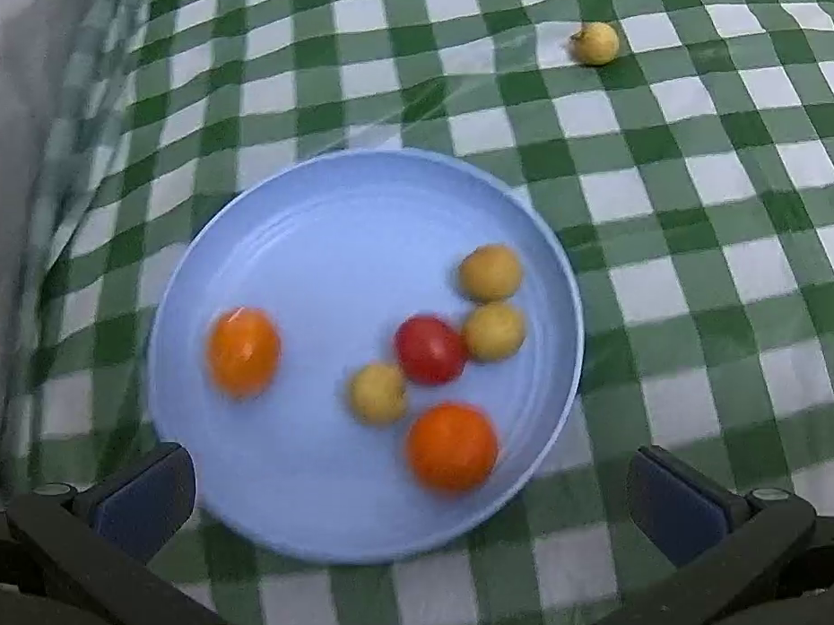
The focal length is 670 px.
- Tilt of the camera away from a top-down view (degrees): 24
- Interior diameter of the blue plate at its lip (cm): 18.6
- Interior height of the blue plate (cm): 1.9
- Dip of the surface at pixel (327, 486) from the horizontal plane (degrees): 5
